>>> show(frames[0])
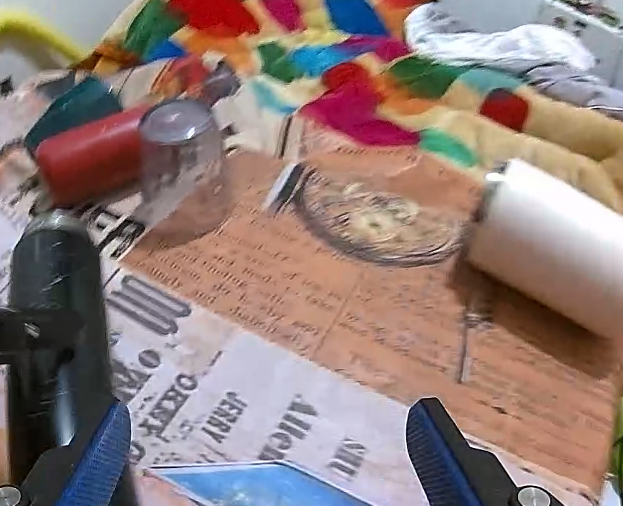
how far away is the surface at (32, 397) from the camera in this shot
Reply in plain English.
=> The range from the camera to the surface at (32, 397) is 6.7 inches.
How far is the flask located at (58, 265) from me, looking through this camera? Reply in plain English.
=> The flask located at (58, 265) lies at roughly 8.8 inches from the camera.
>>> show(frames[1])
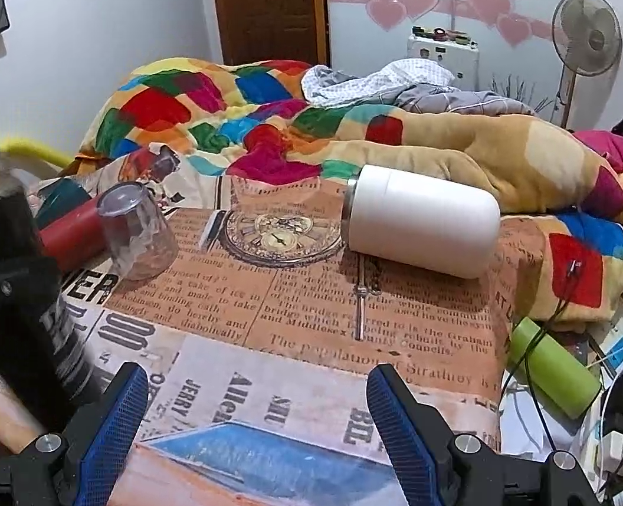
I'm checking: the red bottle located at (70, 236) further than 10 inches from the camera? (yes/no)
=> yes
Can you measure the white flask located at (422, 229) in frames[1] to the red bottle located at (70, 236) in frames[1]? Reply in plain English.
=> From the white flask located at (422, 229) in frames[1] to the red bottle located at (70, 236) in frames[1] it is 14.1 inches.
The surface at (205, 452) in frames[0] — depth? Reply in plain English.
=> Along the camera's viewing axis, the surface at (205, 452) in frames[0] is 9.0 inches out.
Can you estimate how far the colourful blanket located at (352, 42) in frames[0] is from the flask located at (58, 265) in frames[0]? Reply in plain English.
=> The actual distance between the flask located at (58, 265) in frames[0] and the colourful blanket located at (352, 42) in frames[0] is close to 30.9 inches.
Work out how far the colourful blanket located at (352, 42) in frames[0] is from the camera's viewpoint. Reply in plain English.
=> The camera sees the colourful blanket located at (352, 42) in frames[0] at a depth of 33.3 inches.
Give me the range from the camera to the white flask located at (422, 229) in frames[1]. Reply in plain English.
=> The camera sees the white flask located at (422, 229) in frames[1] at a depth of 11.8 inches.
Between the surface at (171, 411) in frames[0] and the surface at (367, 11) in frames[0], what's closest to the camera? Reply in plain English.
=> Comparing the surface at (171, 411) in frames[0] with the surface at (367, 11) in frames[0], the nearer to the camera is the surface at (171, 411) in frames[0].
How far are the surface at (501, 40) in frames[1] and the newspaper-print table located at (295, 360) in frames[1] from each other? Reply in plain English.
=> The 3D distance between the surface at (501, 40) in frames[1] and the newspaper-print table located at (295, 360) in frames[1] comes to 85.1 inches.
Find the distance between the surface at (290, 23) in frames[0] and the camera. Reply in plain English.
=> The distance from the camera to the surface at (290, 23) in frames[0] is 33.2 inches.
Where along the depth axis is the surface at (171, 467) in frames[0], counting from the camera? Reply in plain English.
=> The image puts the surface at (171, 467) in frames[0] at a depth of 8.6 inches.
